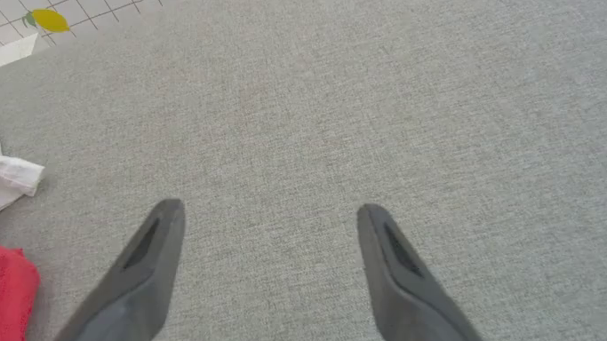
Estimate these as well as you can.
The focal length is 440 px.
### please estimate depth for point (482,3)
In cm, please.
27.3 cm

### Please verify whether the lens is less than 43 cm from point (11,136). (Y/N)
Y

### How far does point (521,70) lie from the point of view of this shot in cm?
23.7 cm

### I want to know how far point (99,18) is from the camera. In cm, please.
83.7 cm

